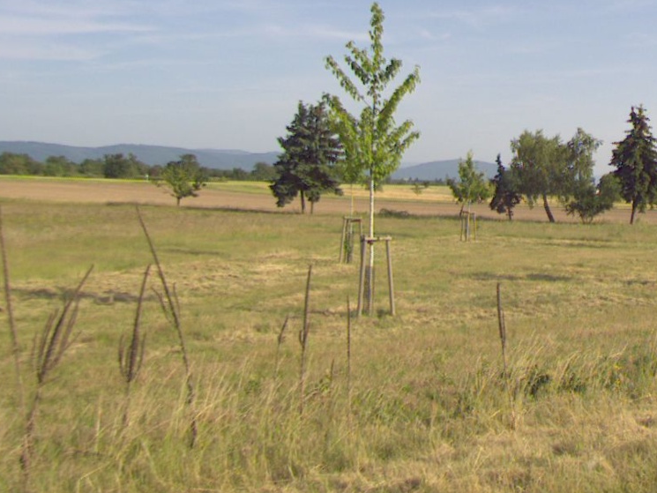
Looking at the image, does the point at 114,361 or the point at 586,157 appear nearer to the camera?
the point at 114,361

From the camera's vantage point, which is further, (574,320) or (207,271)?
(207,271)

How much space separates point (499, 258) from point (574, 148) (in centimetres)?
4237

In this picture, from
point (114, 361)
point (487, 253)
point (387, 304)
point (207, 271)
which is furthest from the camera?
point (487, 253)

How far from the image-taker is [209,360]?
12.3 meters

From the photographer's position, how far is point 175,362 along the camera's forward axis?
12003 millimetres

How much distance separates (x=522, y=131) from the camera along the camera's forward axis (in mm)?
68450

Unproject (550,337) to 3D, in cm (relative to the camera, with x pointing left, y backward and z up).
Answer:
(-370, -1438, -148)

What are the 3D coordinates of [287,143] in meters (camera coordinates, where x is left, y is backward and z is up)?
(3.45, -79.25, 8.77)

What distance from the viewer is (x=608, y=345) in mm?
13690

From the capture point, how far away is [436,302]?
18.1 m

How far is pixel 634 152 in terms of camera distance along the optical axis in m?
66.2

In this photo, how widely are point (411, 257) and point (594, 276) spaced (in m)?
7.70

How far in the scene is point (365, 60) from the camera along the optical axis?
1623 cm

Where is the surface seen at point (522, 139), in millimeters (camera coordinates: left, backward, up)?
(-15214, -67703, 8102)

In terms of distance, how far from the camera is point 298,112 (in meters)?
79.2

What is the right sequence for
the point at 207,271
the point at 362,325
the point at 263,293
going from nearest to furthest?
the point at 362,325 < the point at 263,293 < the point at 207,271

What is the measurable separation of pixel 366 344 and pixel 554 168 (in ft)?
191

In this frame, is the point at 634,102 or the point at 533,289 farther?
the point at 634,102

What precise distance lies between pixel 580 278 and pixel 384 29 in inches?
374

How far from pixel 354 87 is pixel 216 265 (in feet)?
35.7

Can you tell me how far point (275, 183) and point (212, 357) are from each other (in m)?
67.1

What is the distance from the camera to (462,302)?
58.8ft
